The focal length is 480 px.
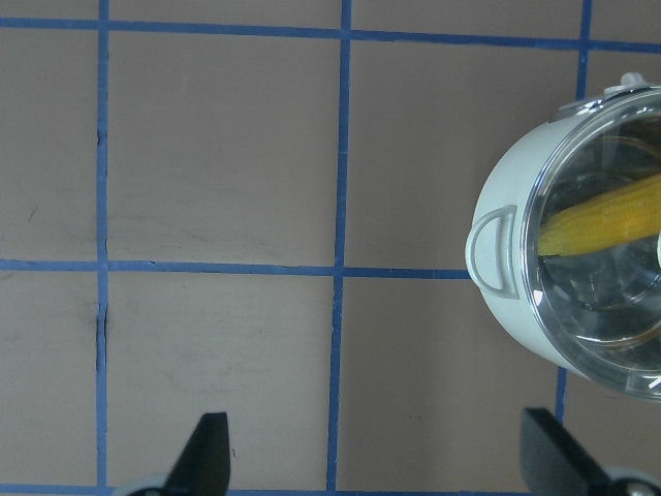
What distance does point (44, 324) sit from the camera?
488mm

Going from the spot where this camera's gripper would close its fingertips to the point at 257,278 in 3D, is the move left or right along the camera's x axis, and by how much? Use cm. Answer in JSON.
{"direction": "left", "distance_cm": 9.1}

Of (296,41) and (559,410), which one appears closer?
(296,41)

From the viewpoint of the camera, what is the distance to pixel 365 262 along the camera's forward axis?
0.493m

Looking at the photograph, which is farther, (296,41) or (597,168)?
(296,41)

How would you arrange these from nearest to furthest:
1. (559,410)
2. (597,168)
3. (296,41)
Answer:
1. (597,168)
2. (296,41)
3. (559,410)

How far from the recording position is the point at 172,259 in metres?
0.487

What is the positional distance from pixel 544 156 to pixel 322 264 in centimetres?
23.1

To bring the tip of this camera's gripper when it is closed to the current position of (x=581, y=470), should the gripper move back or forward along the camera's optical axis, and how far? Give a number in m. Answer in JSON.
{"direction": "back", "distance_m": 0.050}

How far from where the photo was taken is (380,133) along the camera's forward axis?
1.591 feet

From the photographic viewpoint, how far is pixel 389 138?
486 mm

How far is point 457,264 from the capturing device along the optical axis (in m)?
0.495

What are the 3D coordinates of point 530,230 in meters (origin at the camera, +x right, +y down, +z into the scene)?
(0.147, -0.012, 0.360)

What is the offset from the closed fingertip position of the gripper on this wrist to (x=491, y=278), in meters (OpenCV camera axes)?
(0.118, -0.032, 0.239)

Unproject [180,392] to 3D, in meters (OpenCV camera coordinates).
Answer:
(-0.161, 0.150, 0.495)

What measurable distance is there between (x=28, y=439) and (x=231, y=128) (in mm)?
386

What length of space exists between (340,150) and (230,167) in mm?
112

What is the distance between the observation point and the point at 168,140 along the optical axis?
0.480 meters

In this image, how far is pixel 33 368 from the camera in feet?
1.608

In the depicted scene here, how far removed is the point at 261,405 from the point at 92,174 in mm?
292

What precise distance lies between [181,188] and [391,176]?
0.214m

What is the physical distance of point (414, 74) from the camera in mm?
482

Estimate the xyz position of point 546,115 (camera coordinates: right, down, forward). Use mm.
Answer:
(217, -135, 488)

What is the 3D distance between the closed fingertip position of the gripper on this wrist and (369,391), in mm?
353

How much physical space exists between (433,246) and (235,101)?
248mm

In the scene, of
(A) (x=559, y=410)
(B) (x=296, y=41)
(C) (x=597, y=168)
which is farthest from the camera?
(A) (x=559, y=410)
